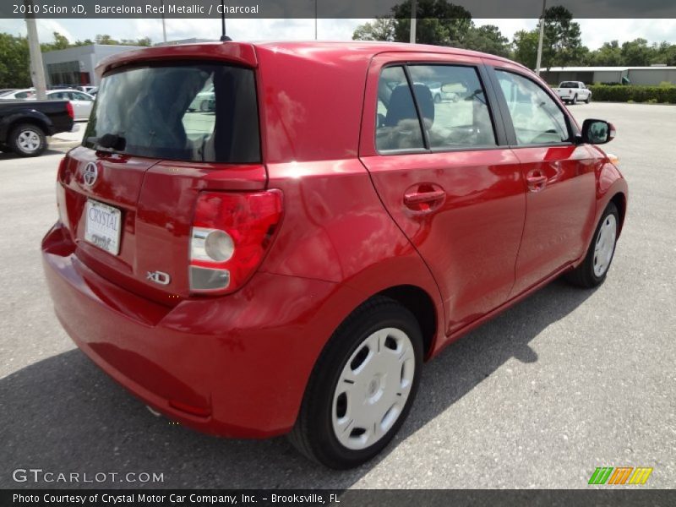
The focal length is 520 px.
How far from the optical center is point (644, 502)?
2.08m

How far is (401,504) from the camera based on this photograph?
2.04 m

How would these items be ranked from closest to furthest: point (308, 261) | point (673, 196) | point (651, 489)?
1. point (308, 261)
2. point (651, 489)
3. point (673, 196)

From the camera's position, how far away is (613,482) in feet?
7.17

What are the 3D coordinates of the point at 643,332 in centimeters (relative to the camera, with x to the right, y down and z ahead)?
(207, 54, 350)

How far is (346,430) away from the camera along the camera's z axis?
2111 millimetres

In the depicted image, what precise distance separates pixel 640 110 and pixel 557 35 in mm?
42026

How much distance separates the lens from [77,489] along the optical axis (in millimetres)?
2092

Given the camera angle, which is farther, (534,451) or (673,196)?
(673,196)

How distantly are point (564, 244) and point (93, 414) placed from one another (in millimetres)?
3000

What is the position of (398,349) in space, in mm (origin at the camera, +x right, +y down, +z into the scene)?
(264, 420, 2258)

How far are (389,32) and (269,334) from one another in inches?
2664

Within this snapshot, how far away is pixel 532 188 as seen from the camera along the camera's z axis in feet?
9.59

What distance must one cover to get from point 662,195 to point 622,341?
545 cm

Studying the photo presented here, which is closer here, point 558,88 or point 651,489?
point 651,489

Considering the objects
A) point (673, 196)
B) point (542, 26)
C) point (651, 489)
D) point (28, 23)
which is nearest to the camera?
point (651, 489)

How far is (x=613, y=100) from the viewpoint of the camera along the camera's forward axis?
174 ft

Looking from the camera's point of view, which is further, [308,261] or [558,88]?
[558,88]

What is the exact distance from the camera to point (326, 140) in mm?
1938

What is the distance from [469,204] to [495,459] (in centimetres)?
116

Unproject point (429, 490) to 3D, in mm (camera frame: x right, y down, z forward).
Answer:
(377, 974, 2119)

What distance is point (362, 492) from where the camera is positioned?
2107 mm

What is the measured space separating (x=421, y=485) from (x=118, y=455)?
4.32ft
